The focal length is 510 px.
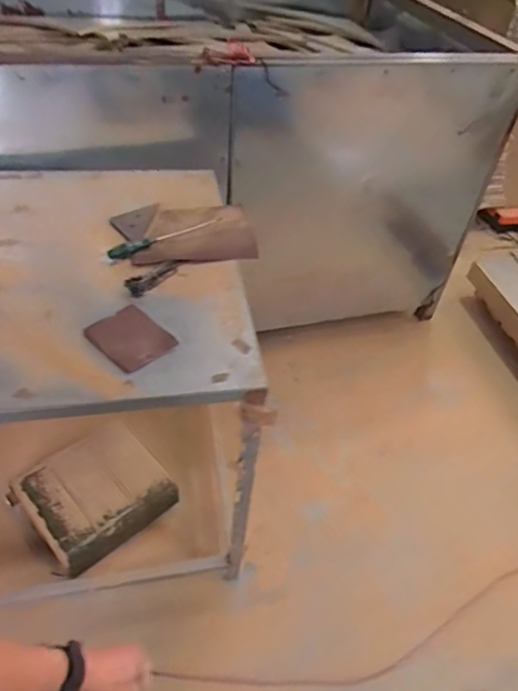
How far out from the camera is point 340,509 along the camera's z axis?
1.740 metres

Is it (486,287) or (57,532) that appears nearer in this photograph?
(57,532)

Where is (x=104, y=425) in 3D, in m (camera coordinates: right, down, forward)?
(-0.499, 0.258, 1.650)

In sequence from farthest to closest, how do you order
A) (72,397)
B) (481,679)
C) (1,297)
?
(481,679) > (1,297) > (72,397)

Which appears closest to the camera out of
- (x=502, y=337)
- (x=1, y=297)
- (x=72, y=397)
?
(x=72, y=397)

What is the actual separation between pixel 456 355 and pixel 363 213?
31.94 inches

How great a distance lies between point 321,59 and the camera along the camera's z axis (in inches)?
54.37

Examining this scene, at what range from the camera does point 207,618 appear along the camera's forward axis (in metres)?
1.492

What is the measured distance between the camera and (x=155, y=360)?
0.909m

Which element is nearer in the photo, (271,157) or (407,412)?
(271,157)

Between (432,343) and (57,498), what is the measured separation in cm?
163.5

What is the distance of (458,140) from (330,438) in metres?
1.127

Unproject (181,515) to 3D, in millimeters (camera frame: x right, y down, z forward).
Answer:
(-254, 556, 1676)

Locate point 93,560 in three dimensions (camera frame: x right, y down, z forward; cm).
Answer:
(-48.0, 62.3, 148.5)

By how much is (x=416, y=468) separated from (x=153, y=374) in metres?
1.324

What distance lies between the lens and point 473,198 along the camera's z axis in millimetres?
1886

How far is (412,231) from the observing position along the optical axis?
6.363 ft

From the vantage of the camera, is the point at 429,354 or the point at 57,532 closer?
the point at 57,532

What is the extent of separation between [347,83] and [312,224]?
0.497 m

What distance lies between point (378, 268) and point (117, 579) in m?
1.433

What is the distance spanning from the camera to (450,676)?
55.78 inches

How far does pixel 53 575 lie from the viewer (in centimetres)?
150.9

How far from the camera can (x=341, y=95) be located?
149.7 cm
